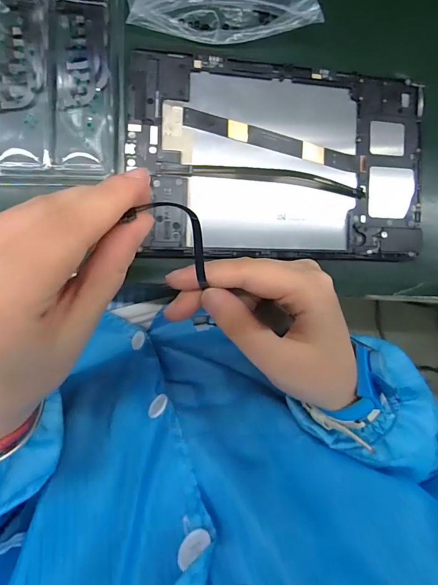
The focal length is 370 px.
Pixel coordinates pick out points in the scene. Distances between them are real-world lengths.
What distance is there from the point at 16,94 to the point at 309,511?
32.9 centimetres

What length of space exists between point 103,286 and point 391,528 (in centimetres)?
21.1

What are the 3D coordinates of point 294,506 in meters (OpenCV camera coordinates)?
(0.044, 0.121, 0.233)

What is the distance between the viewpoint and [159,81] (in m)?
0.25

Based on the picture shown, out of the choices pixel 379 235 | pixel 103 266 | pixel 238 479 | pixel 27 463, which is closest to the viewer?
pixel 103 266

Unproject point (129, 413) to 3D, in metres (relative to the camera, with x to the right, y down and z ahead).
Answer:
(-0.070, 0.091, 0.310)

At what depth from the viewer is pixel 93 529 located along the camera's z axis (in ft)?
0.75

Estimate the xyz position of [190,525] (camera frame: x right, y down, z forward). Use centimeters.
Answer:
(-1.5, 12.9, 23.2)

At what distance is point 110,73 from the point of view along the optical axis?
25.3cm

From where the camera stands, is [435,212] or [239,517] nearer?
[239,517]

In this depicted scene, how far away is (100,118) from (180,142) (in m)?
0.06

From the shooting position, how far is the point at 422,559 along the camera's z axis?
0.21m

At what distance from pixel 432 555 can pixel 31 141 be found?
350mm

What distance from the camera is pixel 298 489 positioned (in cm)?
24.4

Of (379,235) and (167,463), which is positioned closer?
(167,463)

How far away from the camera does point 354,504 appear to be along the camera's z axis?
9.42 inches

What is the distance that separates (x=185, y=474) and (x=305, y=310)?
5.61 inches

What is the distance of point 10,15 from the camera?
0.24 metres

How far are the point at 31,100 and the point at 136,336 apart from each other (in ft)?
0.79

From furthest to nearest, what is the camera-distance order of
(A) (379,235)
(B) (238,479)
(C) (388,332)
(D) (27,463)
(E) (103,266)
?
(C) (388,332)
(A) (379,235)
(B) (238,479)
(D) (27,463)
(E) (103,266)

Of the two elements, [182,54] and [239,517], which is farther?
[182,54]

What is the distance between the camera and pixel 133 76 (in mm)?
247

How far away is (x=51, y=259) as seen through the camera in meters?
0.12
